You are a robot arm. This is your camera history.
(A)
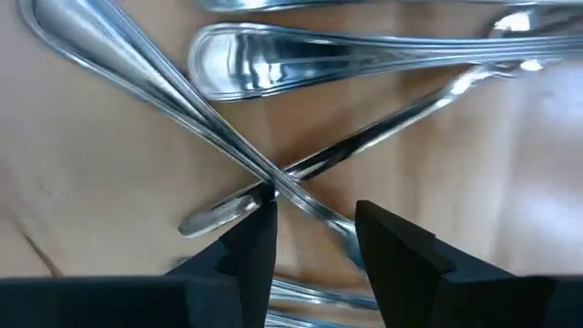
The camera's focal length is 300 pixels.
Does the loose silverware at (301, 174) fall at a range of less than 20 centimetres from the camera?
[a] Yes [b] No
a

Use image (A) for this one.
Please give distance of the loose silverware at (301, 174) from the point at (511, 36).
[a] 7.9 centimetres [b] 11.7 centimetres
a

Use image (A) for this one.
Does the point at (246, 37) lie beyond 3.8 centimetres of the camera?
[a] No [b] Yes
b

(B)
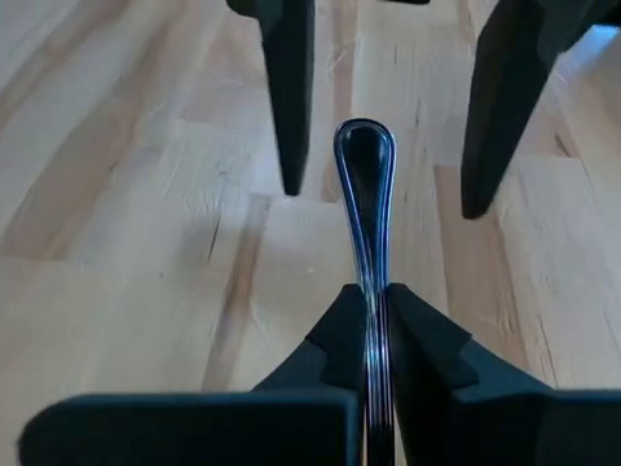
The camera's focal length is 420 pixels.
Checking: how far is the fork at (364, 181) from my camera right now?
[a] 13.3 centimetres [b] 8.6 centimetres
a

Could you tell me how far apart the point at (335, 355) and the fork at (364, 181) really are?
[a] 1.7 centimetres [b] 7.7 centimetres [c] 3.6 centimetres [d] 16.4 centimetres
b

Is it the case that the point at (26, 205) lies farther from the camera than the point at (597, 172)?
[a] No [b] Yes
a

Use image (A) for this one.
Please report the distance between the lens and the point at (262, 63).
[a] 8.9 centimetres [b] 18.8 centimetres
a

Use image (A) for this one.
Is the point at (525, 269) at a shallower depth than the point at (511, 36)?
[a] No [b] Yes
a

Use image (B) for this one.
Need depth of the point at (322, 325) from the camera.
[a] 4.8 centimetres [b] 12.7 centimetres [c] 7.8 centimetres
c

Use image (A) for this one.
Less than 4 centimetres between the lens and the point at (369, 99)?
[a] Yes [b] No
b

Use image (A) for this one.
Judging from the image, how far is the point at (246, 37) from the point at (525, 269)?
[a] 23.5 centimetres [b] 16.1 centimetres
b

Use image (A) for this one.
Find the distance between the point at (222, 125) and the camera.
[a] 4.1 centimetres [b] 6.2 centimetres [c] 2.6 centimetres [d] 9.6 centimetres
d

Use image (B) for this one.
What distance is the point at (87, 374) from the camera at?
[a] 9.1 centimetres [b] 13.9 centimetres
b

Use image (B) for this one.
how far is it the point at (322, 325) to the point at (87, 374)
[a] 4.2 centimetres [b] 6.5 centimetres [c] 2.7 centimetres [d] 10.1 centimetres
d

